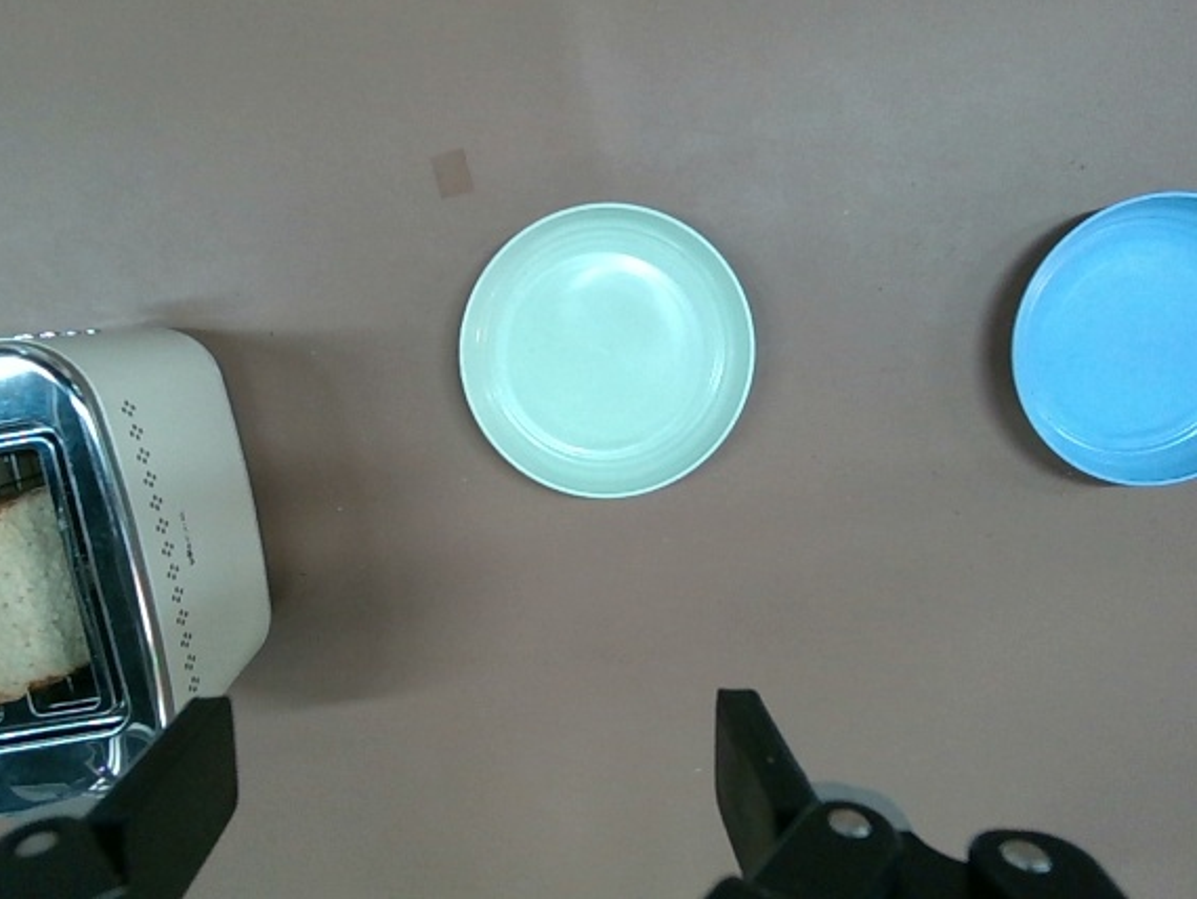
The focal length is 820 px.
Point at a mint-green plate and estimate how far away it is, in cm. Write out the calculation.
Pixel: (605, 349)
Opposite edges: (458, 351), (754, 351)
Apparent size = 754 - 458 = 296 px
Real size: about 20.0 cm
Distance = focal length * real size / apparent size = 820 * 20.0 / 296 = 55.4 cm
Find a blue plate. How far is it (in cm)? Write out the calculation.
Pixel: (1122, 337)
Opposite edges: (1103, 208), (1103, 479)
Apparent size = 479 - 208 = 271 px
Real size: about 18.4 cm
Distance = focal length * real size / apparent size = 820 * 18.4 / 271 = 55.7 cm
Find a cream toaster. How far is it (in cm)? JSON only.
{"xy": [169, 503], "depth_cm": 45.3}
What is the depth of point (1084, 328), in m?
0.559
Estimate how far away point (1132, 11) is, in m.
0.538
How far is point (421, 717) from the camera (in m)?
0.612
